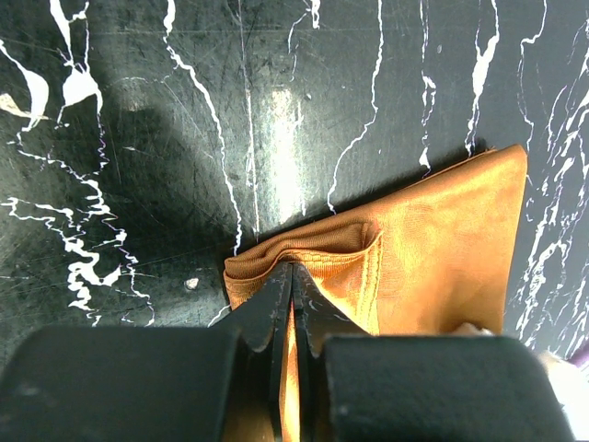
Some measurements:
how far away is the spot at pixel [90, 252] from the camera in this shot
about 4.5 in
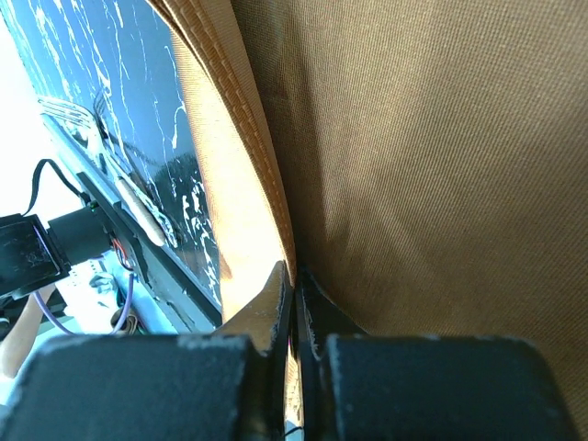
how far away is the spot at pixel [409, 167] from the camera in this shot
about 3.5 in
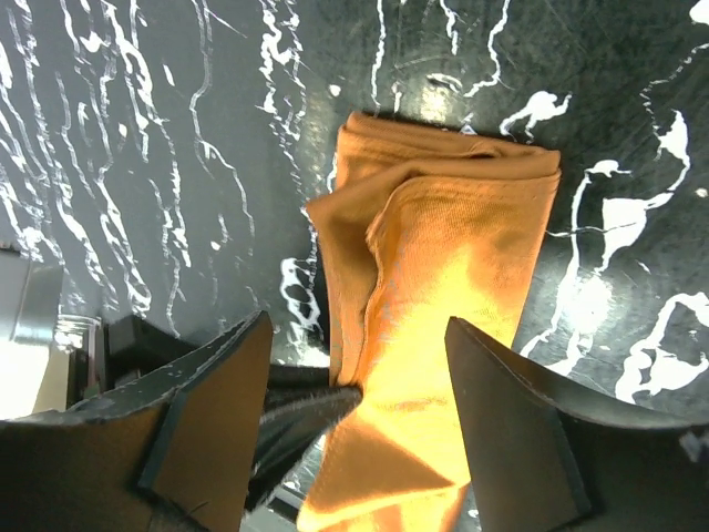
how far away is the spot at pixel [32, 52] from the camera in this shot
about 10.8 in
